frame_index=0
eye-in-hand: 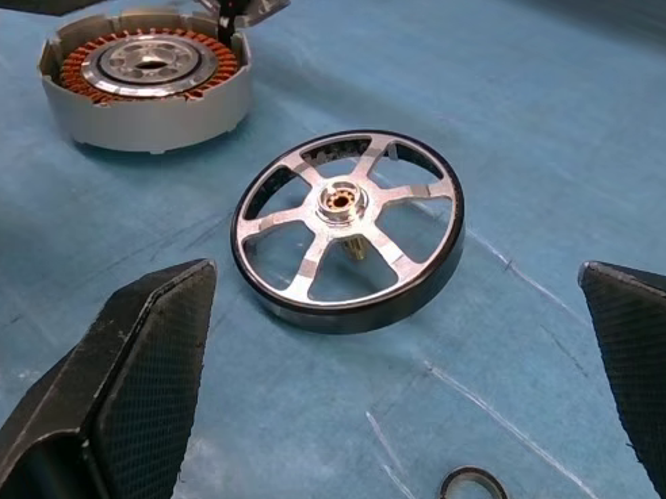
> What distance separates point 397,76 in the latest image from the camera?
The depth is 30.6 centimeters.
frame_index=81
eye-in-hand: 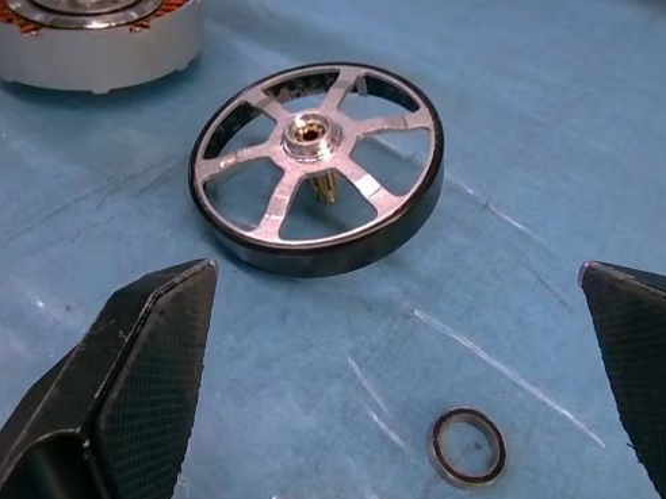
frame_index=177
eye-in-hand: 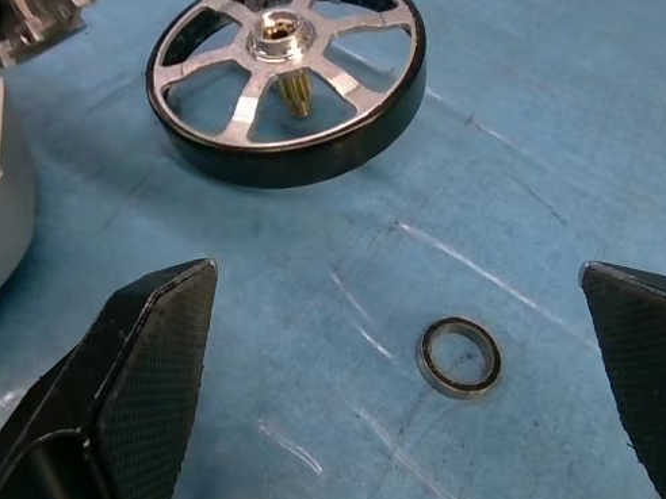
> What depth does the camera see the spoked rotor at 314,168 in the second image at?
I'd say 16.7 centimeters.
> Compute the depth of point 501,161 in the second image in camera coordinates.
That's 22.2 centimeters.
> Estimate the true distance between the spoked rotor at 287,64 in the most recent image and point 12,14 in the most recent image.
About 6.8 centimeters.
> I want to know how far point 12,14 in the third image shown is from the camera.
I'd say 11.4 centimeters.
